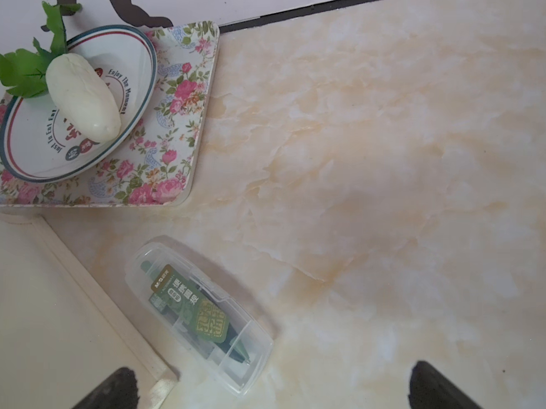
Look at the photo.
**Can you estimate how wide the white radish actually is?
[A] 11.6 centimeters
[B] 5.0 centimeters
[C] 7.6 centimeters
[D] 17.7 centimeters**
B

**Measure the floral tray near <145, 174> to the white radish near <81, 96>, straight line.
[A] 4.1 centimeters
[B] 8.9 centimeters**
B

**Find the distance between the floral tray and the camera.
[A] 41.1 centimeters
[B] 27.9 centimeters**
B

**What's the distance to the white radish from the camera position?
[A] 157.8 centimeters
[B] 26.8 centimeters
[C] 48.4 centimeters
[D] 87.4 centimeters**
B

